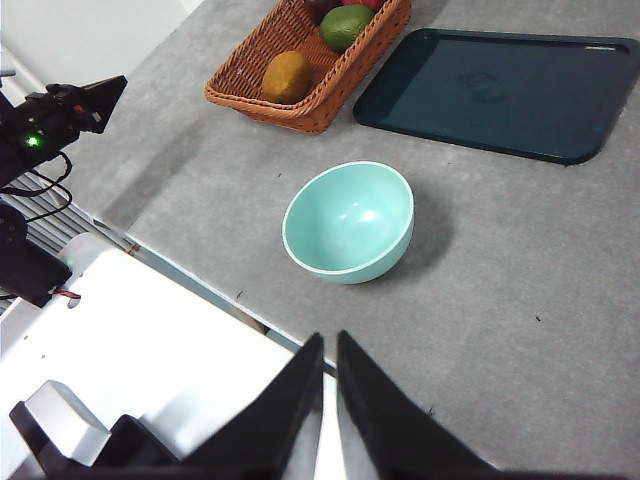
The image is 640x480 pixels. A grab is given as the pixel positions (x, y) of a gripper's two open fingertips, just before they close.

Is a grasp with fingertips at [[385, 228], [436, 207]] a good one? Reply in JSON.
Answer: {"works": true}

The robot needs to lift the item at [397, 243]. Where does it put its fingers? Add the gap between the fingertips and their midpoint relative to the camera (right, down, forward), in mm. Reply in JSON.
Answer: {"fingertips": [[371, 209], [420, 183]], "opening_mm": 53, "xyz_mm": [66, -41, 436]}

